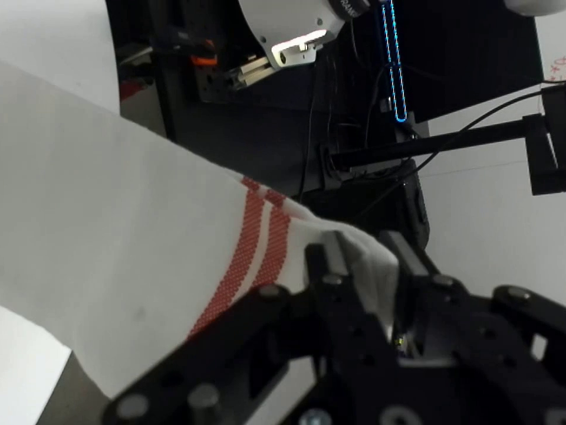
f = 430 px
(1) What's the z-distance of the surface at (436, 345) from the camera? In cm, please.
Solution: It's 11.8 cm away.
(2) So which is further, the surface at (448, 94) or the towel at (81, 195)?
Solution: The surface at (448, 94) lies farther out.
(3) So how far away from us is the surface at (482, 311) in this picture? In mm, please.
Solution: It's about 109 mm away.
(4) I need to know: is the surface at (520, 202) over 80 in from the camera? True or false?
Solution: False.
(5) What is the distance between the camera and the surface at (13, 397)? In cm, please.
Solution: I'd estimate 31.4 cm.
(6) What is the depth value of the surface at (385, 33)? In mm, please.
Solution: The camera is 901 mm from the surface at (385, 33).
